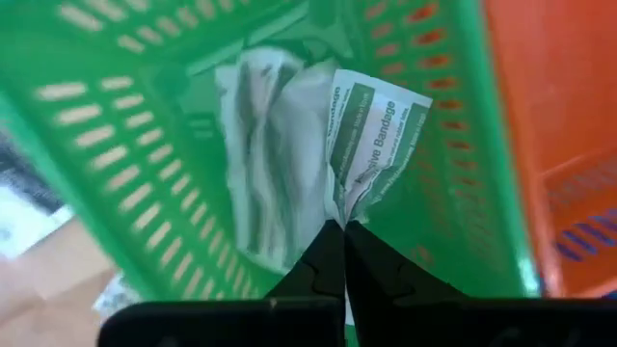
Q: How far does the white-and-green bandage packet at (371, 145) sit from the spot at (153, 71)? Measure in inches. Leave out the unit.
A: 3.4
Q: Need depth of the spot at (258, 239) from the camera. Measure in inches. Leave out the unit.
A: 5.3
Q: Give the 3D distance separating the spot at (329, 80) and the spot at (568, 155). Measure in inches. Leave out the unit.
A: 5.1
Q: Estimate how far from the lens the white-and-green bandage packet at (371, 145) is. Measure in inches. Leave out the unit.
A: 4.3
